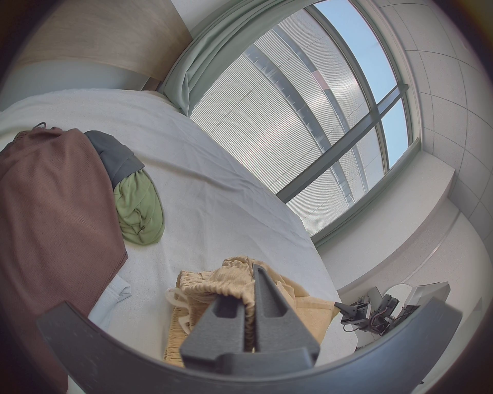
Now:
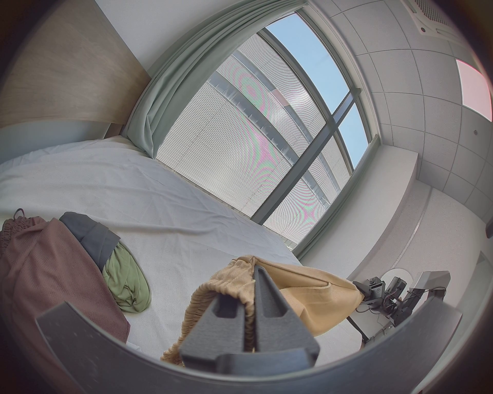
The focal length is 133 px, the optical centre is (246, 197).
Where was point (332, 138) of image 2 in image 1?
[372, 129]
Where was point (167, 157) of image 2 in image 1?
[201, 120]
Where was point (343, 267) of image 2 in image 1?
[354, 268]
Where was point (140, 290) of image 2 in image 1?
[153, 218]
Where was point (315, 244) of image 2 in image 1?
[334, 237]
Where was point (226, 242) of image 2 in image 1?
[251, 206]
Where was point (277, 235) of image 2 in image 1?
[298, 217]
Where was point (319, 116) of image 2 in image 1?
[362, 104]
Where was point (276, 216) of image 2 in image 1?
[299, 200]
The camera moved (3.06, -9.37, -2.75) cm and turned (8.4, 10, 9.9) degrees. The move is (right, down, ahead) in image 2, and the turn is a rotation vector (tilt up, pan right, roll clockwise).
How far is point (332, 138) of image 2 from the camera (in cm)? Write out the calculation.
Match in image 1: (372, 129)
Lens distortion: too large to triangulate
Depth ≈ 152.5 cm
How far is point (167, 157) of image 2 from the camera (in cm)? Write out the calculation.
Match in image 1: (201, 120)
Lens distortion: too large to triangulate
Depth ≈ 98.8 cm
